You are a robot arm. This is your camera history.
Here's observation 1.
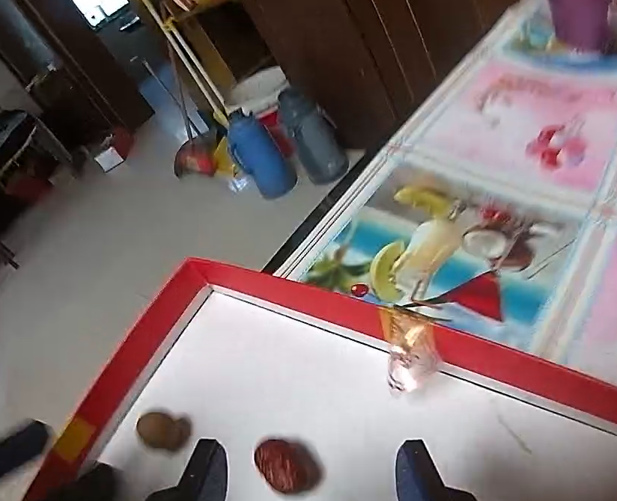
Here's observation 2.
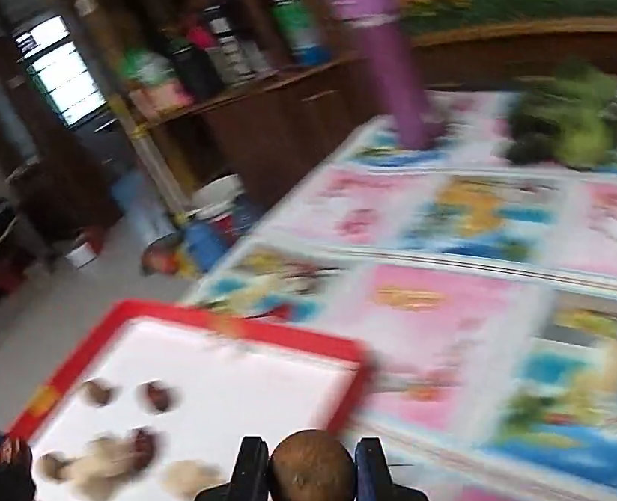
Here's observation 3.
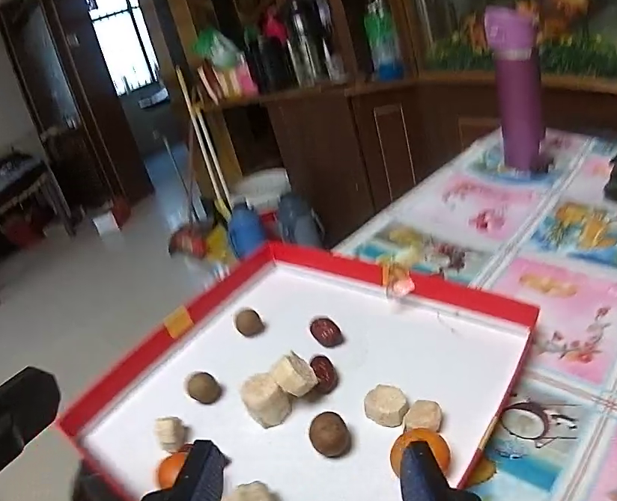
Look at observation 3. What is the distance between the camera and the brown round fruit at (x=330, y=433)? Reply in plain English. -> About 239 millimetres.
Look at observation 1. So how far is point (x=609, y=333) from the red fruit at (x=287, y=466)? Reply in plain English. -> That's roughly 148 millimetres.
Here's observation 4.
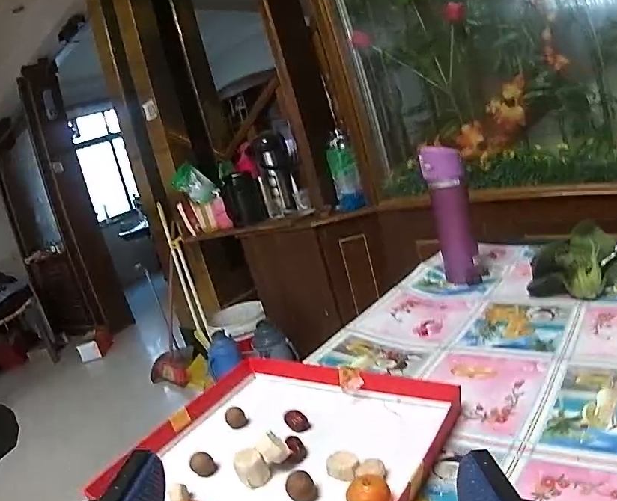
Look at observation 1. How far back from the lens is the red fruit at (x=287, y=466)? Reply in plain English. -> Approximately 162 millimetres.
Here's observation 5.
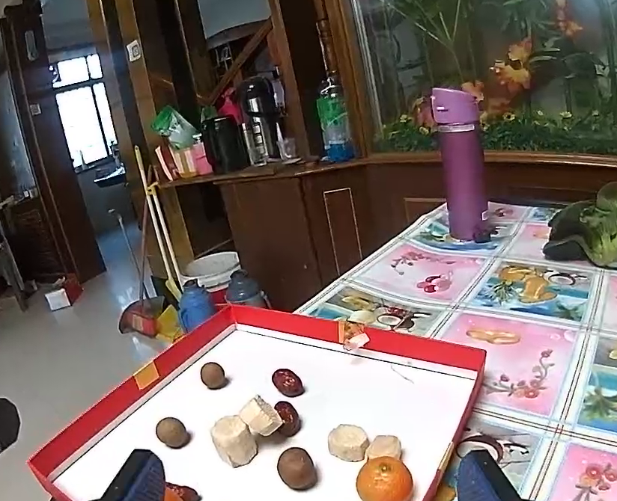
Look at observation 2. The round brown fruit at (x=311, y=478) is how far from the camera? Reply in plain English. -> Depth: 97 millimetres.
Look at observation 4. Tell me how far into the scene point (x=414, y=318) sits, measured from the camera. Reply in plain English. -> Roughly 611 millimetres from the viewpoint.
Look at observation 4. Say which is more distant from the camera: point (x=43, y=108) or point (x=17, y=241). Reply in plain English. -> point (x=17, y=241)
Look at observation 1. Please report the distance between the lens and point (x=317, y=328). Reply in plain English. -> Roughly 221 millimetres.
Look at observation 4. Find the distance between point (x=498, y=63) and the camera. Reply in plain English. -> I'd say 1309 millimetres.
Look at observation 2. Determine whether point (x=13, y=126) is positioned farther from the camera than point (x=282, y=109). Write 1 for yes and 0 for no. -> 1
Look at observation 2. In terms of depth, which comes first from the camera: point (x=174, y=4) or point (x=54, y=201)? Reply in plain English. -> Looks like point (x=174, y=4).
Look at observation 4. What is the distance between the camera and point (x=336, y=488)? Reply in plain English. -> Roughly 319 millimetres.
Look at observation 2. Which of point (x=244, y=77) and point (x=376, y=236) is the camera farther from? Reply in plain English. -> I think point (x=244, y=77).
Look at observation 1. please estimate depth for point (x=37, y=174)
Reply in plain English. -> Estimated at 3389 millimetres.
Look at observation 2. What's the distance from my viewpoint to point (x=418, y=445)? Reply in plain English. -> Its depth is about 219 millimetres.
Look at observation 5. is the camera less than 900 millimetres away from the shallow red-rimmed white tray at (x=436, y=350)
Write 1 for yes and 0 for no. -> 1
